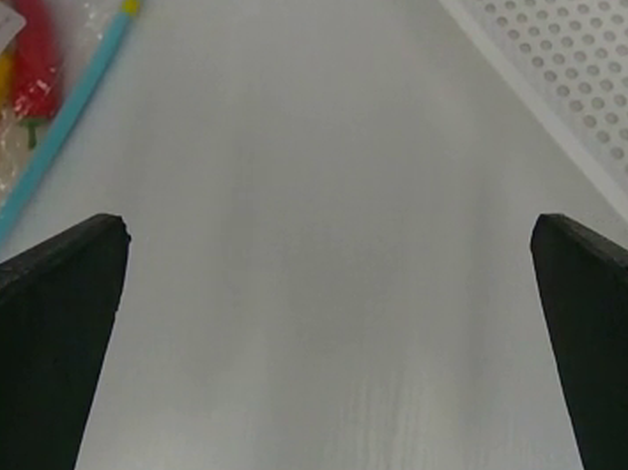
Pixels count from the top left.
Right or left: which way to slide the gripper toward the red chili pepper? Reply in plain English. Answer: left
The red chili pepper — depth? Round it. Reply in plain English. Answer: 48 centimeters from the camera.
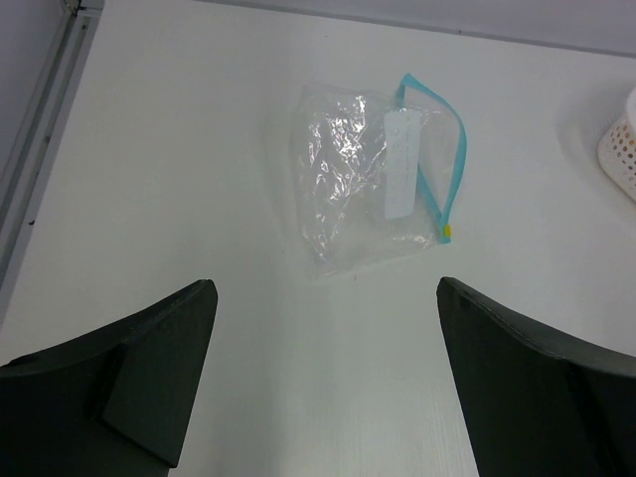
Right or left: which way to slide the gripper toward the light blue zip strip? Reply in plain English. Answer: right
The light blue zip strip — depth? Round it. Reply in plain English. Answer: 49 centimeters from the camera.
